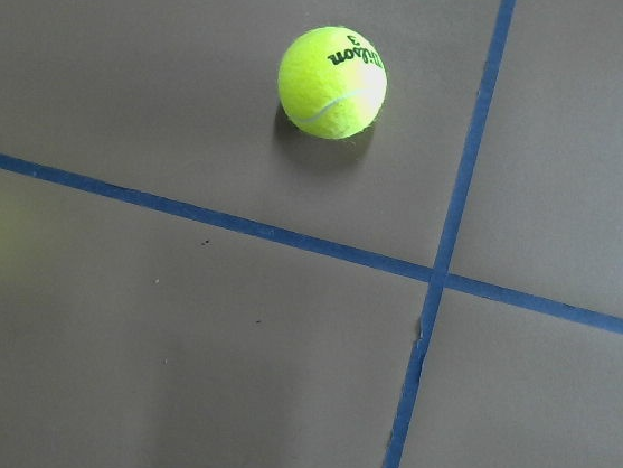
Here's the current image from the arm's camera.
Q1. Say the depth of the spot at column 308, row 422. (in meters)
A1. The depth is 0.345 meters.

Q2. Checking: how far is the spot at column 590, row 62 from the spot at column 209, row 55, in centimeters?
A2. Roughly 26.7 centimeters.

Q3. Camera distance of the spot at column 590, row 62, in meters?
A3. The camera is 0.356 meters from the spot at column 590, row 62.

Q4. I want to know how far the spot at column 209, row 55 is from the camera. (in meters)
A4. 0.367 meters from the camera.

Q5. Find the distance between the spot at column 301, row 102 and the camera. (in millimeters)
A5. It's 307 millimeters away.

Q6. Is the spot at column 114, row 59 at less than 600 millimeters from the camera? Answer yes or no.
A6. Yes.

